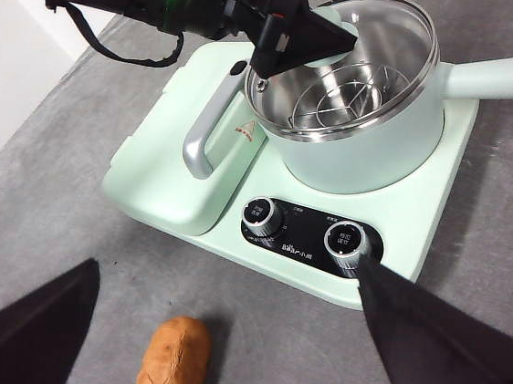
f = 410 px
**Question:** If you stood behind the lens, would the lid located at (325, 102) be on your right compared to the potato located at (179, 348)?
**Answer:** yes

**Question:** Suppose a hand passes sideways just in front of the lens, blocking the lid located at (325, 102) earlier than the potato located at (179, 348). From which side, right or left, did it enter?
**Answer:** right

